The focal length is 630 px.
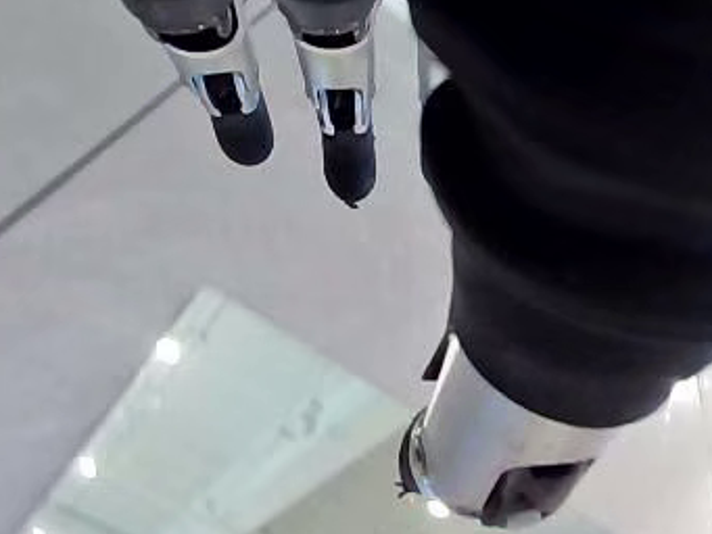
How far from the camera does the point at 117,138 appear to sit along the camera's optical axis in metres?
0.833

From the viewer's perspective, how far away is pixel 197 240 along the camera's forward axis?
84.2 cm

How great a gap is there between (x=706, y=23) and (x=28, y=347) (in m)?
0.750

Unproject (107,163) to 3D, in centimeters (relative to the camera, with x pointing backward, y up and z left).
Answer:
(-80.9, 12.6, 29.9)

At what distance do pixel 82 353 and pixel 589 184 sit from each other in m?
0.743

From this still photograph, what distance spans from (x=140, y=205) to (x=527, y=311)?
78.6cm

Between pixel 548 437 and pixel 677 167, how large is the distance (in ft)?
0.279

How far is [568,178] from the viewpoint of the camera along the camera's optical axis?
6.0 centimetres

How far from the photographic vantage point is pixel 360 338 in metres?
0.937

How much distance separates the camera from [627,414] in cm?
12.0

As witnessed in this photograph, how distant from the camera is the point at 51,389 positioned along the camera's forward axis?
699 millimetres

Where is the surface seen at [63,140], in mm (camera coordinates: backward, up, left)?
(-794, 150, 343)

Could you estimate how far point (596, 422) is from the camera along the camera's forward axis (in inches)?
4.62

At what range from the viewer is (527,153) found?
0.200ft

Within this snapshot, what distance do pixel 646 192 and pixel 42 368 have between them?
0.739 meters

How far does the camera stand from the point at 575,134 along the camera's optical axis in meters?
0.054

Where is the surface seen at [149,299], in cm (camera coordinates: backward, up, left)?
(-78.1, -3.8, 24.1)

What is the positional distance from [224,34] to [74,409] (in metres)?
0.640
